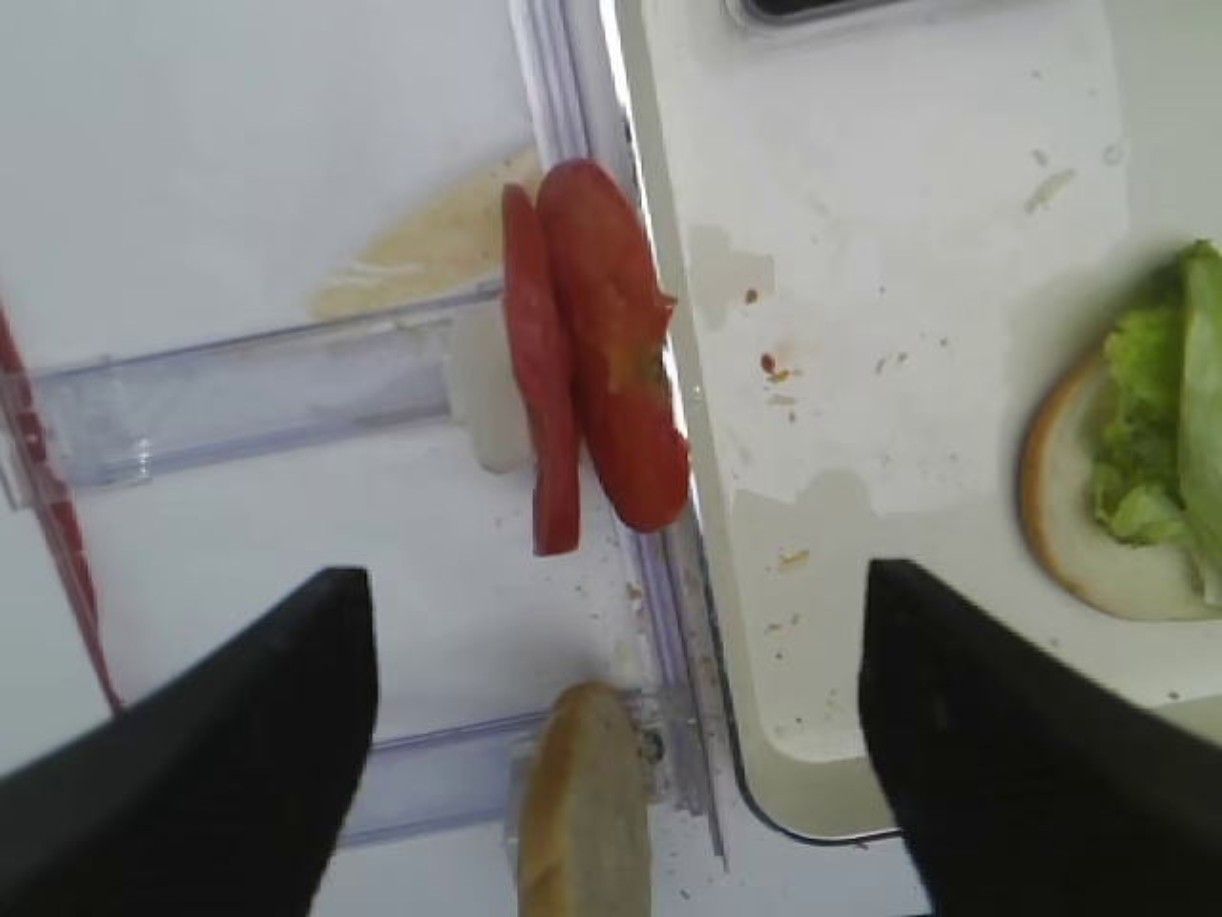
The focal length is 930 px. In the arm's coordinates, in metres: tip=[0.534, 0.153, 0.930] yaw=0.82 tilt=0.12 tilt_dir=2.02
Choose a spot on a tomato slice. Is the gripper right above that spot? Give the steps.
Tomato slice: pixel (541, 352)
Going straight down, the gripper lands at: (593, 417)
Offset right in the image: about -0.012 m
Offset up in the image: about 0.017 m
Image right, in the arm's axes = (cos(yaw), sin(yaw)) = (cos(0.82), sin(0.82)) = (0.682, 0.731)
Image up, in the arm's axes = (-sin(yaw), cos(yaw)) = (-0.731, 0.682)
Move = offset right * image right + offset up * image up = -0.012 * (0.682, 0.731) + 0.017 * (-0.731, 0.682) = (-0.021, 0.003) m
Goal = tip + move = (0.534, 0.153) + (-0.021, 0.003) = (0.513, 0.156) m
Distance to move = sqrt((-0.021)^2 + 0.003^2) = 0.021 m
Lined up (within 0.02 m)? 0.021 >= 0.02, so no
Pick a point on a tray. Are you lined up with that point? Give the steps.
Tray: pixel (905, 205)
Going straight down, the gripper lands at: (593, 417)
Offset right in the image: about 0.086 m
Offset up in the image: about 0.047 m
Image right, in the arm's axes = (cos(yaw), sin(yaw)) = (cos(0.82), sin(0.82)) = (0.682, 0.731)
Image up, in the arm's axes = (-sin(yaw), cos(yaw)) = (-0.731, 0.682)
Move = offset right * image right + offset up * image up = 0.086 * (0.682, 0.731) + 0.047 * (-0.731, 0.682) = (0.024, 0.095) m
Goal = tip + move = (0.534, 0.153) + (0.024, 0.095) = (0.558, 0.248) m
Distance to move = sqrt(0.024^2 + 0.095^2) = 0.098 m
Lined up (within 0.02 m)? 0.098 >= 0.02, so no
